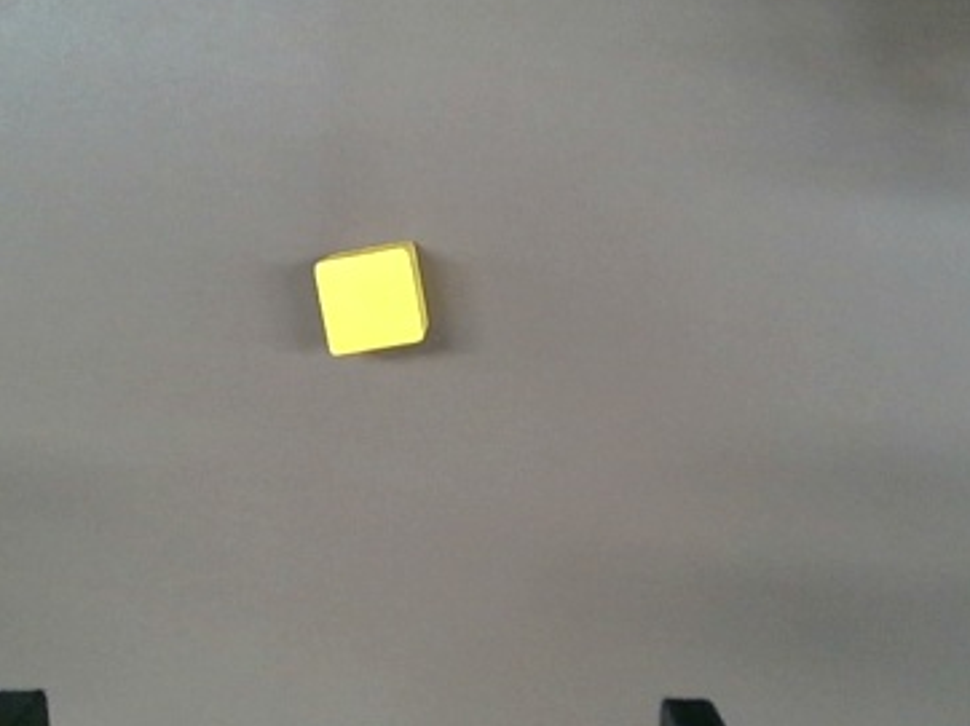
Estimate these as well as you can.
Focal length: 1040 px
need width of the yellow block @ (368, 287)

Around 2.0in

